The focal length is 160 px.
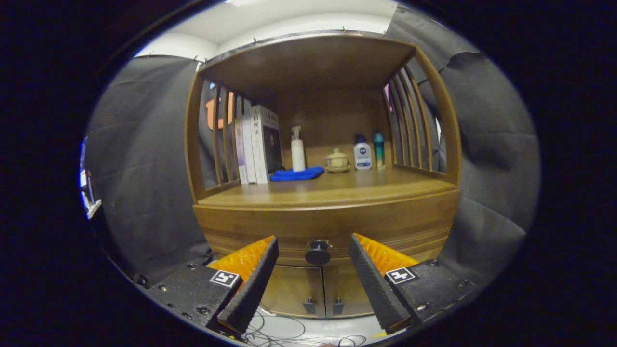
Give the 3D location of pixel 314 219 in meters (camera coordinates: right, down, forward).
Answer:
(0.002, 0.074, 0.225)

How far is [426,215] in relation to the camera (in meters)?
0.202

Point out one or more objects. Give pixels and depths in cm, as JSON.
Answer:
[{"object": "small lidded cup", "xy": [336, 159], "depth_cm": 48.3}, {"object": "blue cloth", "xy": [296, 174], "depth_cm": 45.1}, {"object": "drawer", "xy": [328, 231], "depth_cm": 22.5}, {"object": "countertop", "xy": [328, 193], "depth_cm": 27.9}, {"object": "white pump bottle", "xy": [298, 150], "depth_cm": 52.5}]

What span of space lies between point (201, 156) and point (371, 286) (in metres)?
1.255

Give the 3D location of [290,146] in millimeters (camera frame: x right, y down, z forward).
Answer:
(-83, -128, 571)

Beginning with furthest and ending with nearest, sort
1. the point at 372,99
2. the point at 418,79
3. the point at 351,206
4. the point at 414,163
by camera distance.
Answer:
the point at 418,79 > the point at 372,99 > the point at 414,163 > the point at 351,206

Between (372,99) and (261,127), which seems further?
(372,99)

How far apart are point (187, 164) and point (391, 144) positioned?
631mm

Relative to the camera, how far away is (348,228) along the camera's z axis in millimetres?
221

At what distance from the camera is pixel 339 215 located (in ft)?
0.721

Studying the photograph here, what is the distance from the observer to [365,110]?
0.513 metres

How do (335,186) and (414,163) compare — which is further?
(414,163)

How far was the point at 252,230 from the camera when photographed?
24.2cm

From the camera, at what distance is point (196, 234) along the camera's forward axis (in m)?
0.841

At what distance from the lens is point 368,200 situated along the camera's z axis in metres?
0.220

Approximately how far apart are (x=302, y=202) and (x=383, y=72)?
501 mm

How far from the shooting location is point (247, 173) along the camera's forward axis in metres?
0.449
